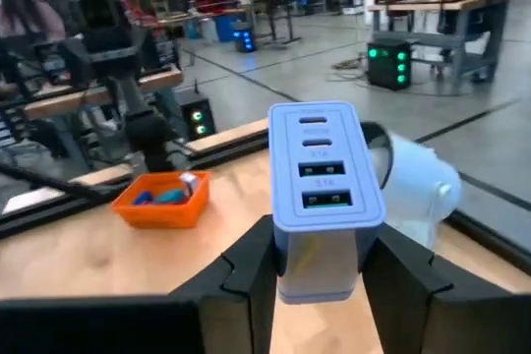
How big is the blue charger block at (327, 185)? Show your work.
Physical span ≈ 6.8 cm
Endpoints: (322, 103), (335, 300)
Apparent span = √((335 - 322)² + (300 - 103)²) = 197 px
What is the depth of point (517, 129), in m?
2.409
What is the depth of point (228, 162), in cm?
75.6
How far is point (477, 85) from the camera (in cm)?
332.0
